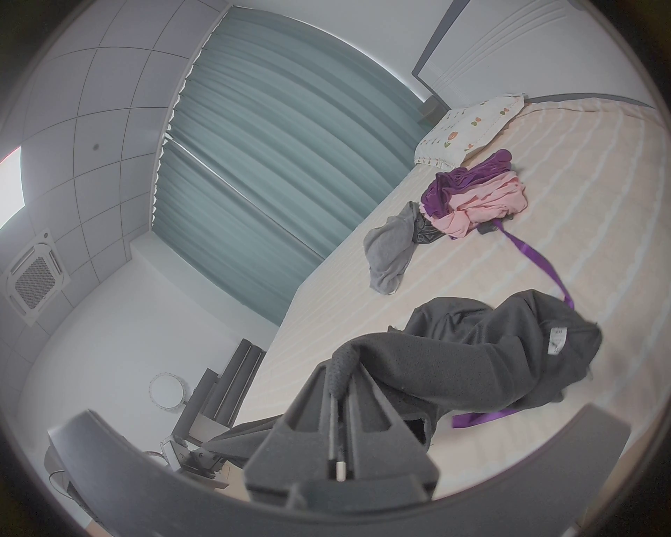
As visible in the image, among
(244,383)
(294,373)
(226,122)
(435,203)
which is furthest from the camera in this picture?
(244,383)

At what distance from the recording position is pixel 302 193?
1.615 meters

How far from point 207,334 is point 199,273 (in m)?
0.937

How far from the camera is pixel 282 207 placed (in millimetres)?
1718

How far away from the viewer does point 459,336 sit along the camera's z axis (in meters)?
0.218

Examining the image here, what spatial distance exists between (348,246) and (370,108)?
3.764ft

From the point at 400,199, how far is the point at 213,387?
108.63 inches

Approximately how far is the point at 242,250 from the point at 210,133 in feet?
4.519

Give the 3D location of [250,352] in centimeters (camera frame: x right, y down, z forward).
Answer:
(-122.3, 121.9, 234.0)

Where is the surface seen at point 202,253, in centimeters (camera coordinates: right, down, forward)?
(-190.7, -21.7, 223.6)

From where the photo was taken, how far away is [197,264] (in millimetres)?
2370

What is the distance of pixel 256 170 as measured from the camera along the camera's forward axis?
153.4 centimetres

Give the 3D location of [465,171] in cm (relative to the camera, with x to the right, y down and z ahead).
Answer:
(34.6, -25.8, 38.0)

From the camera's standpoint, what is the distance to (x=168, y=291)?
2.125 metres

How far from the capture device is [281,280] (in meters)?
2.254

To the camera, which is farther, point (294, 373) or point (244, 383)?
point (244, 383)

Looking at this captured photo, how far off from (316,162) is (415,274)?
1.422m

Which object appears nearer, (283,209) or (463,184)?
(463,184)

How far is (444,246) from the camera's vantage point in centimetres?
41.6

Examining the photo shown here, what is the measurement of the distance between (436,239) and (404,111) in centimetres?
137.5

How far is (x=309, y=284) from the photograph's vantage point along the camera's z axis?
148.1cm

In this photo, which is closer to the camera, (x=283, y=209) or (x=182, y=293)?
(x=283, y=209)

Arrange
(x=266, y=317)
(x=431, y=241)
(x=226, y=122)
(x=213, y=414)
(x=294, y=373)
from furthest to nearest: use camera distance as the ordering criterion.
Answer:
(x=266, y=317), (x=213, y=414), (x=226, y=122), (x=294, y=373), (x=431, y=241)
